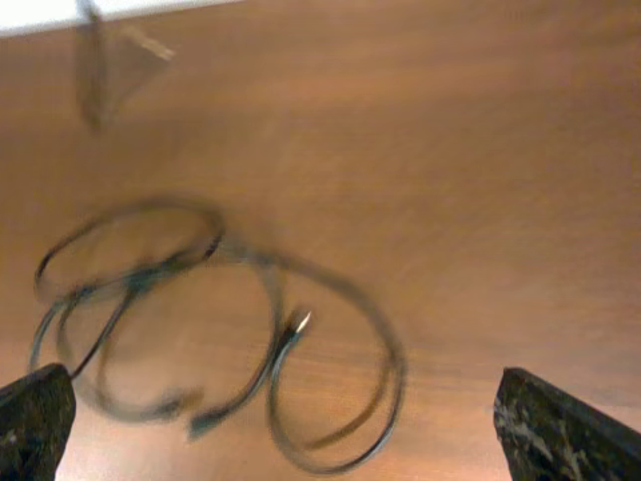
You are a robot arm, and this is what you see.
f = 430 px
Please report the distance between the lens and the surface at (390, 353). Report lengths in inches.

about 15.7 inches

Estimate the camera's range to the surface at (610, 99). Report lengths in inches.

about 15.9 inches

Find the real distance, not the image one, between the surface at (610, 99) and the surface at (150, 95). Report lengths in inches.

about 18.7 inches

Which is closer to where the photo was taken from, the surface at (150, 95) or the surface at (398, 277)?

the surface at (398, 277)

